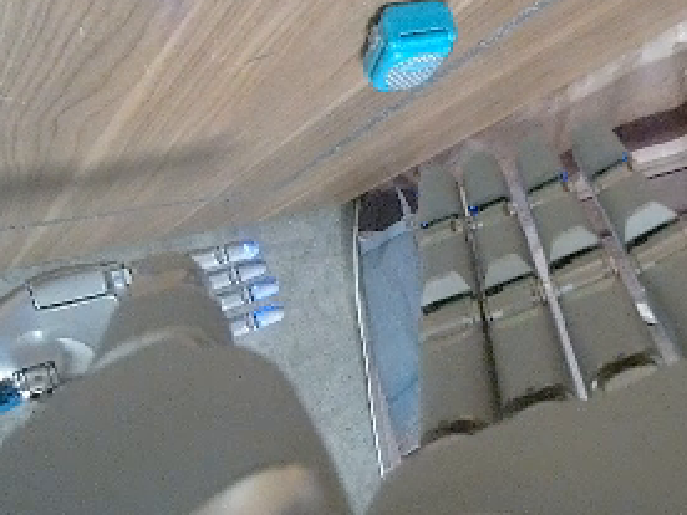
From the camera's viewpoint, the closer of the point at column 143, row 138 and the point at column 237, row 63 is the point at column 237, row 63.
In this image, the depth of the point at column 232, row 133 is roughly 0.57 m.
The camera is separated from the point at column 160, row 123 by 0.50 m.
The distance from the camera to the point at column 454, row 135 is 0.81 m.
